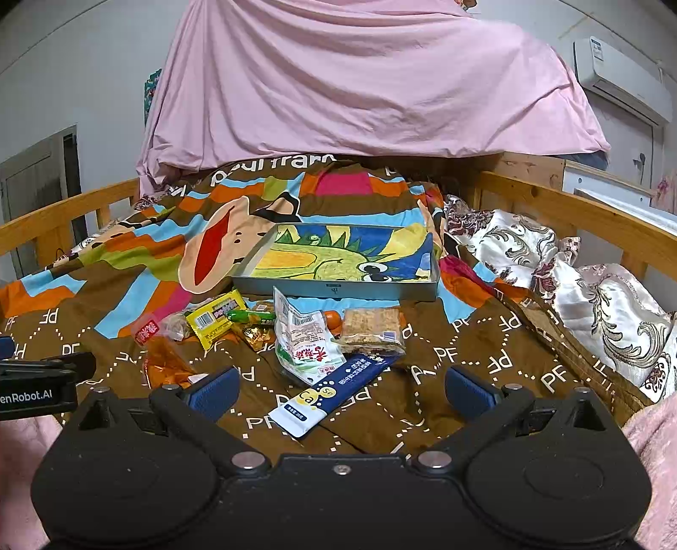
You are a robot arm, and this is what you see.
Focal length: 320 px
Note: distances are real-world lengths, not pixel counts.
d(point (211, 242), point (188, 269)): 4 in.
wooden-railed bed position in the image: (564, 207)
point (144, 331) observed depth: 14 in.
